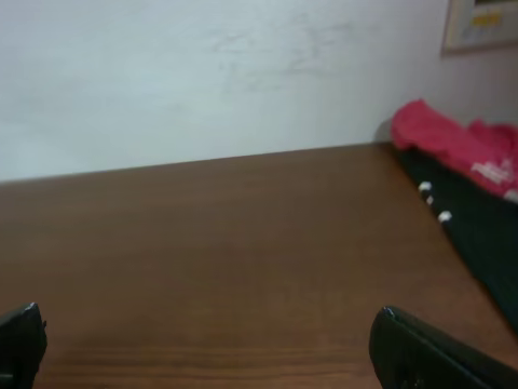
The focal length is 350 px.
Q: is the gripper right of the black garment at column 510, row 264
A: no
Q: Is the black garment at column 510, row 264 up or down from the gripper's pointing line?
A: down
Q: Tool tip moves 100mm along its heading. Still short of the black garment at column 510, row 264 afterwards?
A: yes
